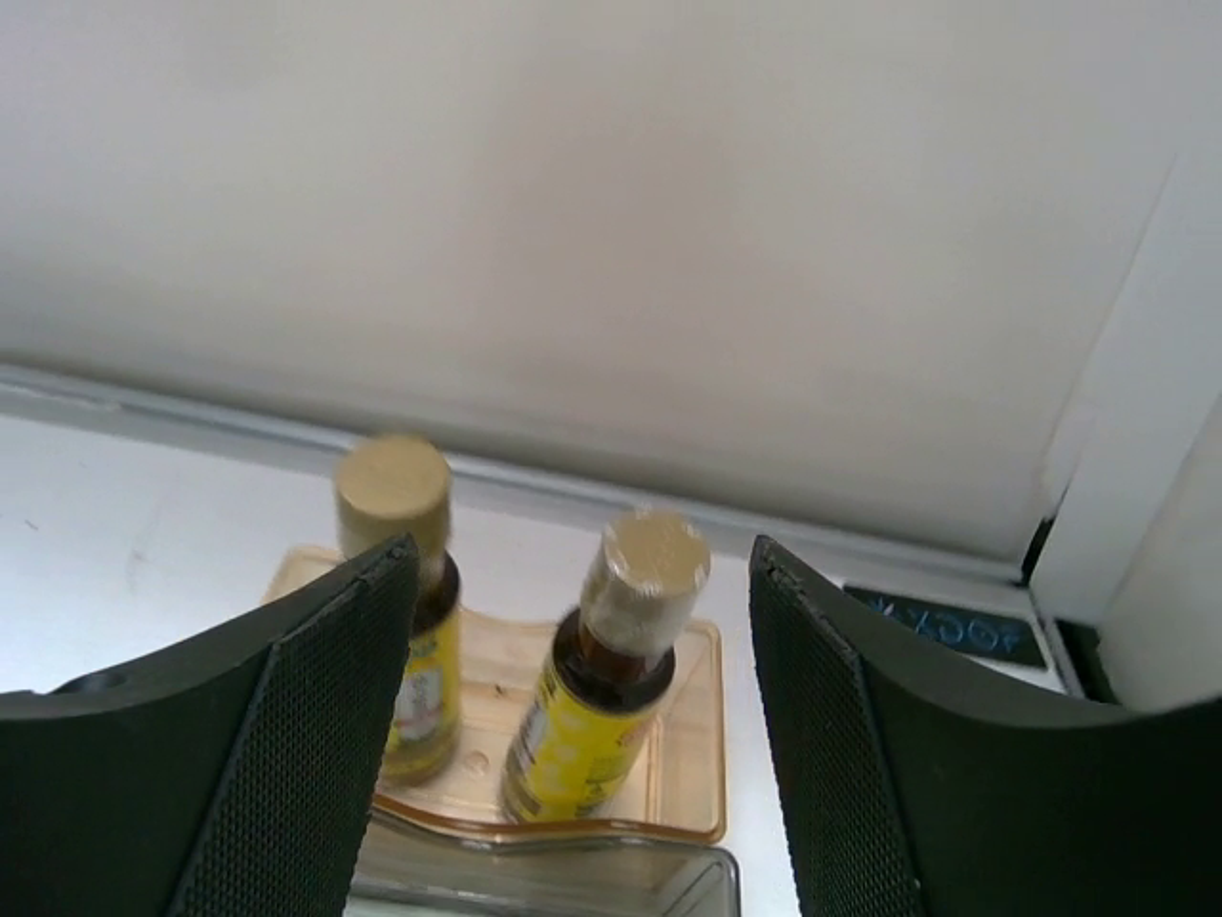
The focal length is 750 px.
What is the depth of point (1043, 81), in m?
0.298
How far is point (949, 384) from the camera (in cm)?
39.4
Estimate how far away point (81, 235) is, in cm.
36.1
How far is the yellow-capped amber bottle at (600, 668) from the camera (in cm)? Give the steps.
Real size ≈ 3.4 cm
Edge pixels: (551, 649), (663, 694)
Apparent size = √((663 − 551)² + (694 − 649)²) = 121 px
Depth = focal length × real size ÷ apparent size = 750 × 3.4 ÷ 121 = 21.1 cm
